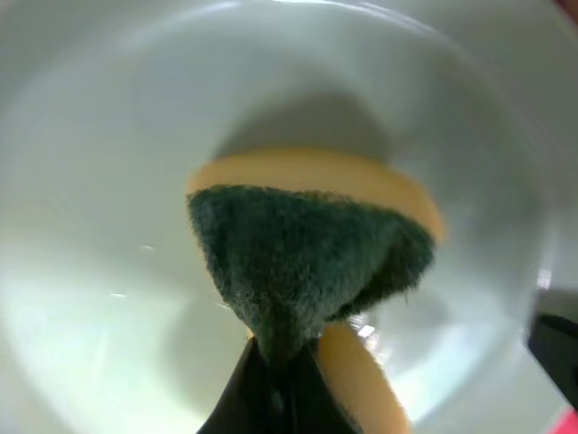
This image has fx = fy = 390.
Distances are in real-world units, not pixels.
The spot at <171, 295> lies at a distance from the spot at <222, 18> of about 7.1 cm.
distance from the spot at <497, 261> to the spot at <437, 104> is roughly 5.7 cm
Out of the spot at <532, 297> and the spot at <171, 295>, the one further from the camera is the spot at <532, 297>.
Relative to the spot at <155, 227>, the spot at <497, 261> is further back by 2.6 cm.
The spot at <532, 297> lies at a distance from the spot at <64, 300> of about 14.5 cm.
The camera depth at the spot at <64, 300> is 10.1 cm.
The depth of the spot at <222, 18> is 8.4 cm.
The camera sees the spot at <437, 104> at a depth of 10.1 cm.
